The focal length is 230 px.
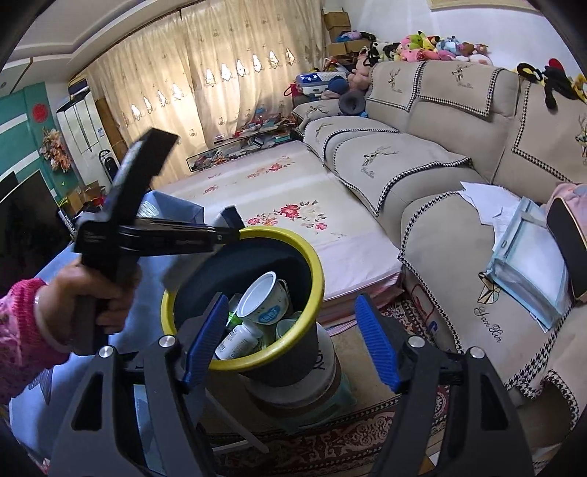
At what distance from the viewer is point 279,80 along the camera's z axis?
2.25 m

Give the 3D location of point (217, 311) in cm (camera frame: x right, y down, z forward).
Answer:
(-3.4, 3.3, 9.7)

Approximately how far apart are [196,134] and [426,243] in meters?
2.85

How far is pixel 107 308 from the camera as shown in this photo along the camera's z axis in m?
0.15

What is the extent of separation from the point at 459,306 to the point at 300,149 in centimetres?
196.7

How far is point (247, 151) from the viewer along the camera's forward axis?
7.710ft

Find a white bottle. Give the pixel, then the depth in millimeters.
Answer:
(237, 341), 332 millimeters

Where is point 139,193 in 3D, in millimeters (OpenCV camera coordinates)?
(-127, -39, 155)

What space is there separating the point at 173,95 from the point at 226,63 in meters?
0.76

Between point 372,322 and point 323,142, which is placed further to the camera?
point 323,142

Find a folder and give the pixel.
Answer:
(528, 257)

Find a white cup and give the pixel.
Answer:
(262,297)

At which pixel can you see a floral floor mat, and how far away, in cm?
[279, 206], 135.2 cm

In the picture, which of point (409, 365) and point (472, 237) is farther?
point (472, 237)

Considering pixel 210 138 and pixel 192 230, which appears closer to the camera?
pixel 192 230

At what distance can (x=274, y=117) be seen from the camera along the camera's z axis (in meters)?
2.43

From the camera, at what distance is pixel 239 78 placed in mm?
2155

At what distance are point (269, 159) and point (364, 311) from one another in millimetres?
2138

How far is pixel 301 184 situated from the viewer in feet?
4.95

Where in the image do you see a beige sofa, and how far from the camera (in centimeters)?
[459,176], 72.7 centimeters

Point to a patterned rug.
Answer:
[330,440]

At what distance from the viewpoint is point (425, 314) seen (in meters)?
0.72

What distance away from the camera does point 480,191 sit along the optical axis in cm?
58.6
